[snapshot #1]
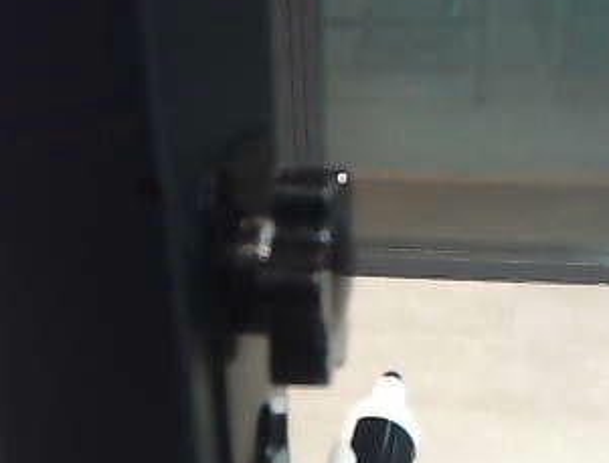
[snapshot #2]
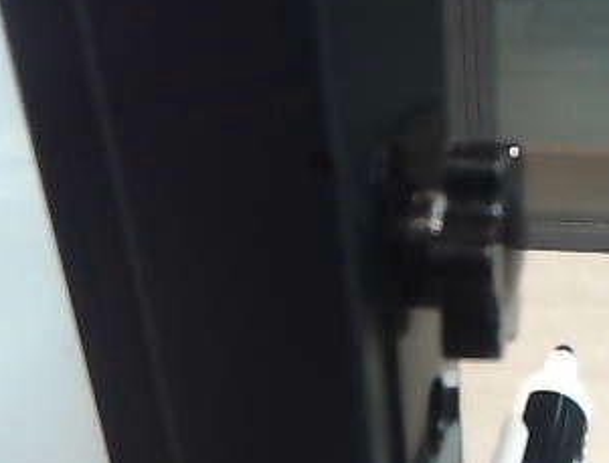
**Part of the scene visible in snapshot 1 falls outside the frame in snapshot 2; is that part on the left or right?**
right

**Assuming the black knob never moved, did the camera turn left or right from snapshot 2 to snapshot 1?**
right

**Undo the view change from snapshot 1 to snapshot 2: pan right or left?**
right

